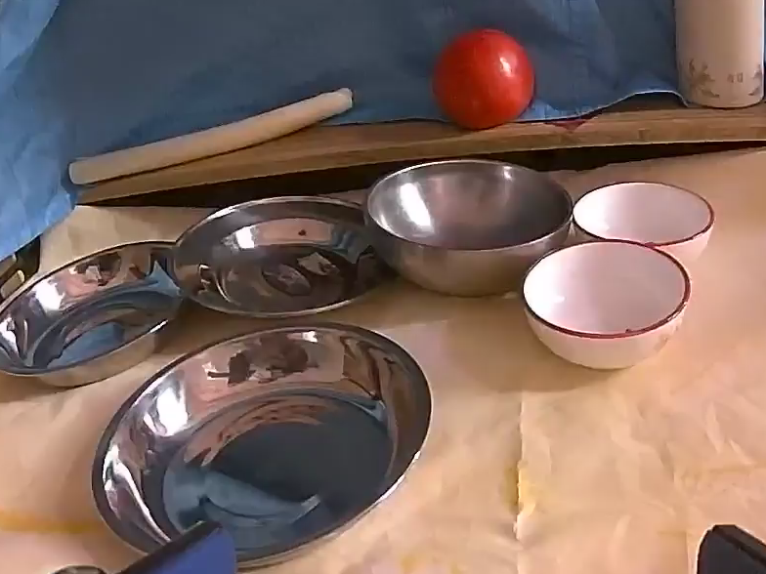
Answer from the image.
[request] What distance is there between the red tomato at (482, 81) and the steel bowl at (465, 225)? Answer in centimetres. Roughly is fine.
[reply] The red tomato at (482, 81) and the steel bowl at (465, 225) sit about 10cm from each other.
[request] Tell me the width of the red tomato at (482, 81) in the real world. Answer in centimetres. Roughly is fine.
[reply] Edge to edge, the red tomato at (482, 81) spans 7cm.
